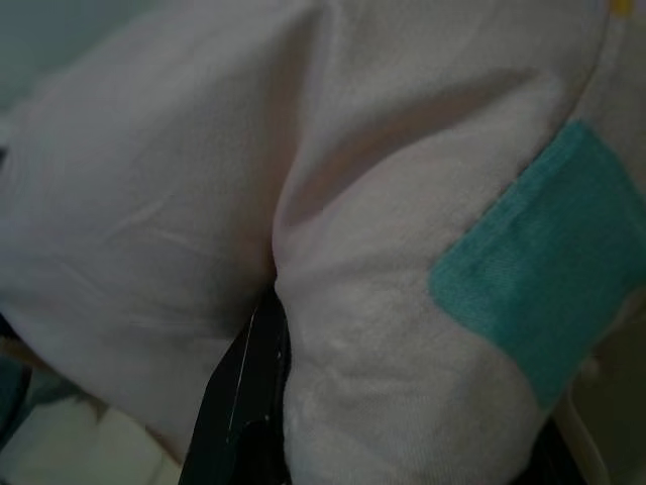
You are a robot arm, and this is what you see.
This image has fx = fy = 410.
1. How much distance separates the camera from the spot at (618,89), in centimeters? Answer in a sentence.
It's roughly 6.3 cm from the lens.
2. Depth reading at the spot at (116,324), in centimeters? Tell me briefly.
Around 9.8 cm.
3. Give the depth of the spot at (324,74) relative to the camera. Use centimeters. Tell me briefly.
Somewhere near 6.6 cm.
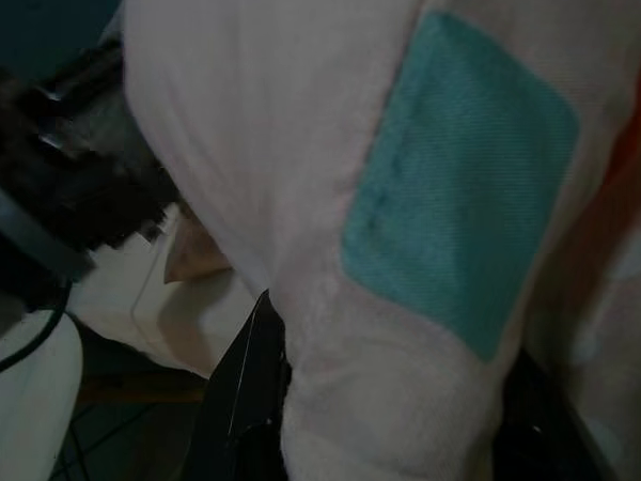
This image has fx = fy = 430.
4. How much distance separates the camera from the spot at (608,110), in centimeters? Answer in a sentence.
It's roughly 6.1 cm from the lens.
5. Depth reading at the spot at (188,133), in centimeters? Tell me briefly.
Around 9.5 cm.
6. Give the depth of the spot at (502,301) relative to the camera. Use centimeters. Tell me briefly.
Somewhere near 5.9 cm.
